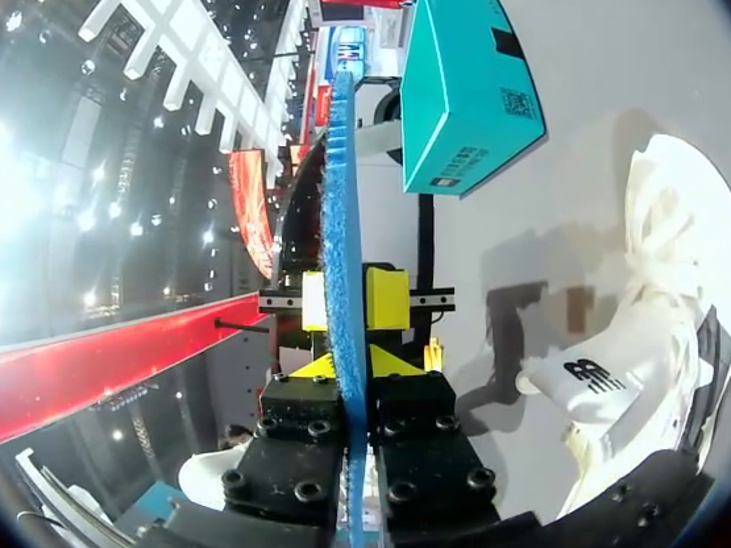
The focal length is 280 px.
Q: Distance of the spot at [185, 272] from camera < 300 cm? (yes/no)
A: no
